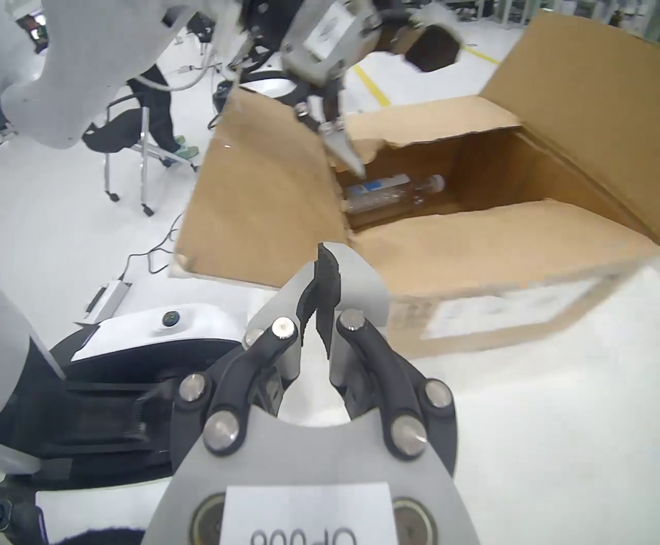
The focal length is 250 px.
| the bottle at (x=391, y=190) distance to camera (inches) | 15.6 |
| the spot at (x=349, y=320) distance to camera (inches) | 3.4 |
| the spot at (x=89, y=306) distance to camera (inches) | 43.1 |
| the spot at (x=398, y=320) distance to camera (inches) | 7.6 |
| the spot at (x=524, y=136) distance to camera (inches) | 11.0 |
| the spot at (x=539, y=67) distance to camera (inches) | 10.1 |
